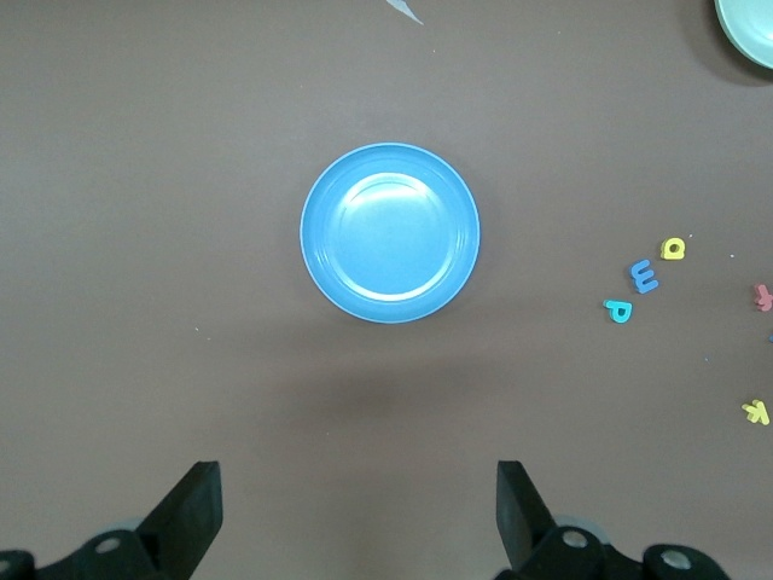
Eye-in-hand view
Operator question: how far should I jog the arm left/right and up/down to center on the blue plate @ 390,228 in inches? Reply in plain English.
That's 0.4 inches to the right and 4.1 inches up.

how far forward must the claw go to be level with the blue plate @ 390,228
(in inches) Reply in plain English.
The blue plate @ 390,228 is 14.9 inches ahead.

